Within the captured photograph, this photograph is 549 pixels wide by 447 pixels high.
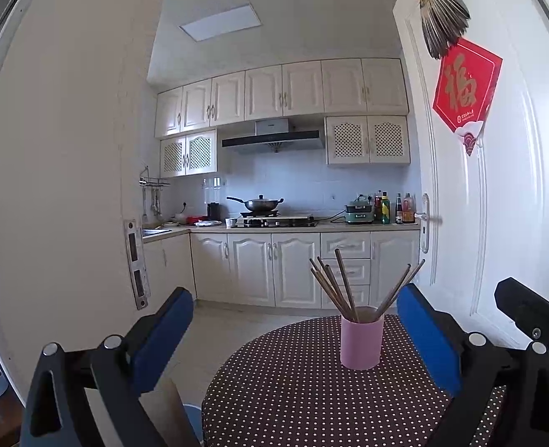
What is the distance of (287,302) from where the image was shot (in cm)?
216.2

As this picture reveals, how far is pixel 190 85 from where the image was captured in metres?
2.359

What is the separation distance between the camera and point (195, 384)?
122.2cm

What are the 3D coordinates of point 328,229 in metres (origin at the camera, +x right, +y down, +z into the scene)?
(0.426, 0.047, 2.000)

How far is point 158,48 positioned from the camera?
1.653 m

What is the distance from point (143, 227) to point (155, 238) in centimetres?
71.0

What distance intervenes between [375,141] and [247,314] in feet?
6.208

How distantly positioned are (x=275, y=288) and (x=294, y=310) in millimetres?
260

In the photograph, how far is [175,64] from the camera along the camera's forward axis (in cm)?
196.0

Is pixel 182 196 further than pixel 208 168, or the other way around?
pixel 182 196

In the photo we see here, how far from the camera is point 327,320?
0.640 metres

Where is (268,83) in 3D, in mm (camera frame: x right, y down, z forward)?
(-78, -1291, 2149)

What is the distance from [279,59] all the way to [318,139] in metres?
0.873

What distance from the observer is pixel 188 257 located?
230.0 centimetres

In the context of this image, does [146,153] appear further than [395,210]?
Yes

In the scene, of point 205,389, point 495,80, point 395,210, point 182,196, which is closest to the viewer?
point 495,80

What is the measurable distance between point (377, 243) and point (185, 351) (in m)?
1.636

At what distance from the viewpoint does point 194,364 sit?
1.415 metres

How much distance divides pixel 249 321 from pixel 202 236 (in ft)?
2.839

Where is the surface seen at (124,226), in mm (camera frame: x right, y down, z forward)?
(-227, 6, 341)

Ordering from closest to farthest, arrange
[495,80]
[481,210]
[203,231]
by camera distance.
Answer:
[495,80]
[481,210]
[203,231]

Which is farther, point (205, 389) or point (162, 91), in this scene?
point (162, 91)

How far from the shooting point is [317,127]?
2303 mm
